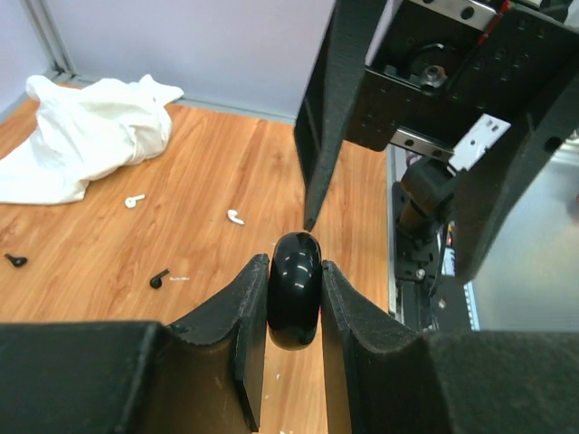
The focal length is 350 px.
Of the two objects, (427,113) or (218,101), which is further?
(218,101)

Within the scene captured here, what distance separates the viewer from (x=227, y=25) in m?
0.675

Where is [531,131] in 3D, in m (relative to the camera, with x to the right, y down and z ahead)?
(0.114, -0.043, 0.168)

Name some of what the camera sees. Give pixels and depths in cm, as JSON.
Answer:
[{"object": "crumpled cloth", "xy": [82, 136], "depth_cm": 53.2}, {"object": "black case", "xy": [294, 307], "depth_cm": 12.9}]

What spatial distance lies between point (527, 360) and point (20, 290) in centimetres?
57.0

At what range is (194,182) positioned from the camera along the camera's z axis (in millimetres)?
597

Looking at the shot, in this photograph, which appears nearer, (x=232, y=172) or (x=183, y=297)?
(x=183, y=297)

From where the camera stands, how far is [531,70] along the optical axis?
0.169 meters

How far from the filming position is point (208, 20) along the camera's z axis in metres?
0.671

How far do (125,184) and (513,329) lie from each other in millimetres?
631

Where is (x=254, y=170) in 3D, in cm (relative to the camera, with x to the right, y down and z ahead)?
(-7.2, -8.8, 62.9)

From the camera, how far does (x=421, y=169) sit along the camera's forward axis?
0.481 metres

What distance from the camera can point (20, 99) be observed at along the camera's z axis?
2.249 ft

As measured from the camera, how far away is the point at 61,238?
504mm

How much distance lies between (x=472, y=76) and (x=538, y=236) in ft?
1.821

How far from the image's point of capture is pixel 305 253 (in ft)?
0.453

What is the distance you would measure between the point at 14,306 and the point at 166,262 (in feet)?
0.616

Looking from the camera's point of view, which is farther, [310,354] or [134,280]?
[134,280]
